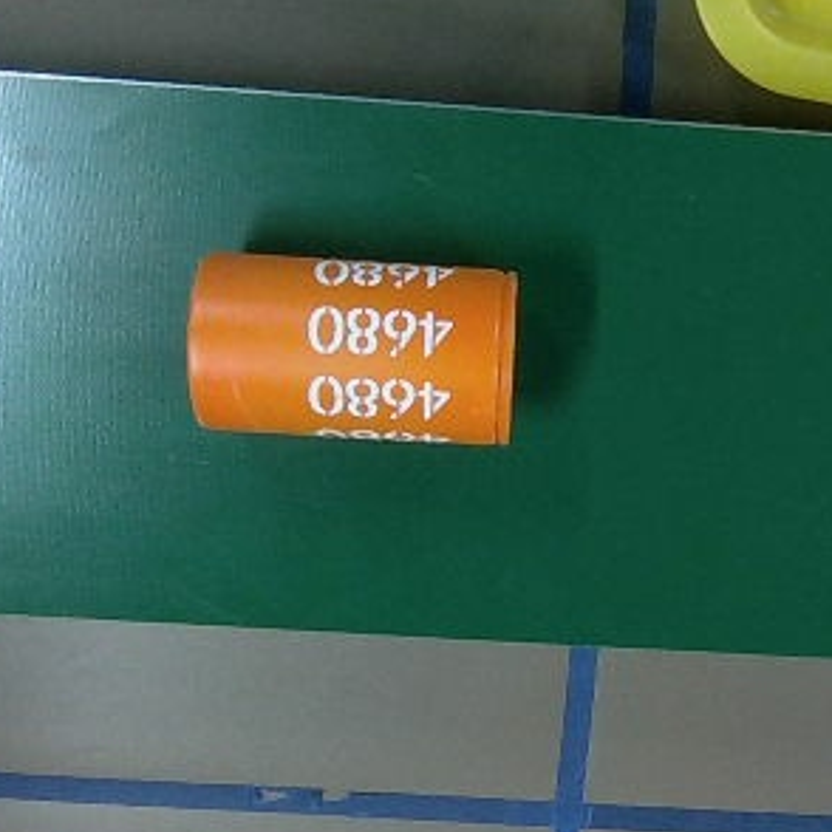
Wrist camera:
<question>Test: the orange cylinder seen at (307, 346) width greater than 20 millimetres?</question>
<answer>Yes</answer>
<question>Along whichever side is longest, how long is the orange cylinder seen at (307, 346)? A rough figure will do. Don't use digits.</question>
<answer>Eighty millimetres</answer>
<question>i need the depth for the orange cylinder seen at (307, 346)
A rough figure will do. Don't use digits.</question>
<answer>Three hundred twenty-three millimetres</answer>
